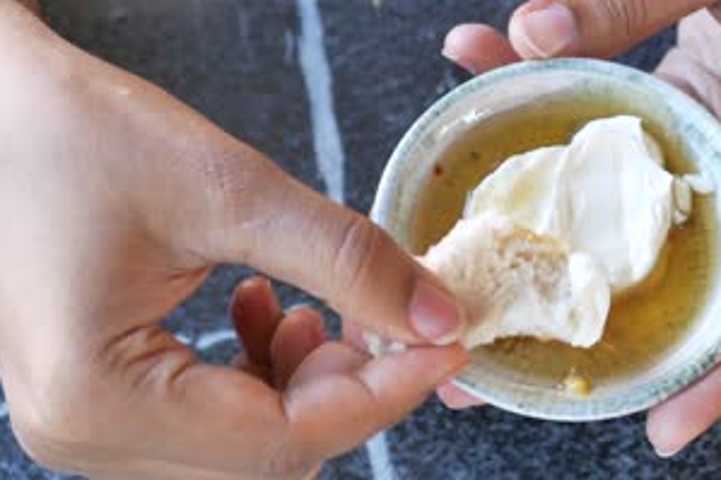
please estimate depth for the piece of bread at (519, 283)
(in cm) 42.7 cm
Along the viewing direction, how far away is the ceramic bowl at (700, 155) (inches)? 17.9 in
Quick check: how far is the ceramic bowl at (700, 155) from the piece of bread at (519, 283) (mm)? 64 mm
